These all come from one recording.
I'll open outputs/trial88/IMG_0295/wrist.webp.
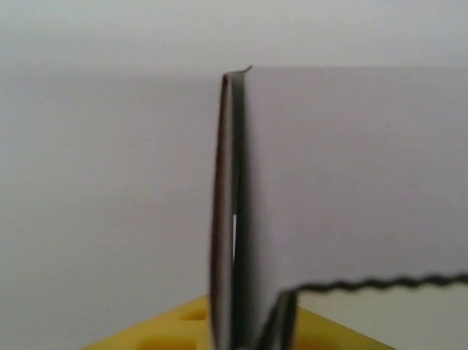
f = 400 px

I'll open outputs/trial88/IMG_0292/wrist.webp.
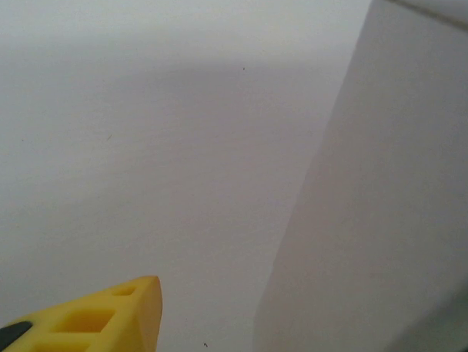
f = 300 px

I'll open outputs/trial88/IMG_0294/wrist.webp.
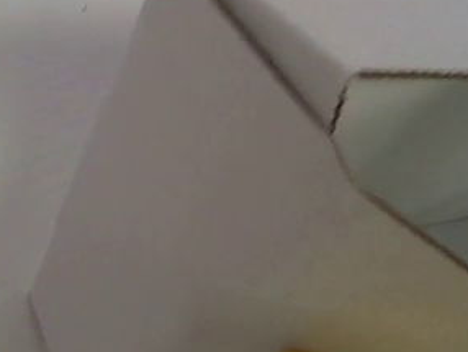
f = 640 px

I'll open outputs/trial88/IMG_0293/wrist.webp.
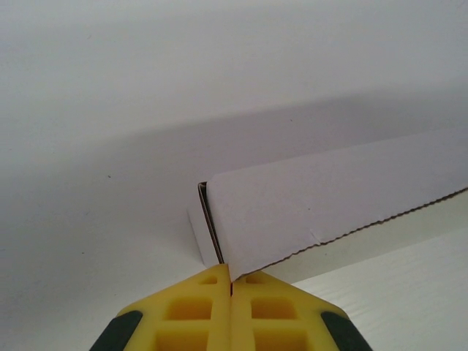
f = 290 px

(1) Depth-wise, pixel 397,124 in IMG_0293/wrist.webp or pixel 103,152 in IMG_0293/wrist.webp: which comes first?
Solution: pixel 103,152 in IMG_0293/wrist.webp
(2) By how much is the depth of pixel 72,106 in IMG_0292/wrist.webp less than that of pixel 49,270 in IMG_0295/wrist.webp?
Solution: 0.029 meters
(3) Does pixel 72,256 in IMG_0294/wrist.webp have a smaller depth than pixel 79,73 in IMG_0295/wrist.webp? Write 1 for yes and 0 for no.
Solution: 1
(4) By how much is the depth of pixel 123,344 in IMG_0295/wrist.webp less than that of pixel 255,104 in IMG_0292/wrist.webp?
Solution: 0.119 meters
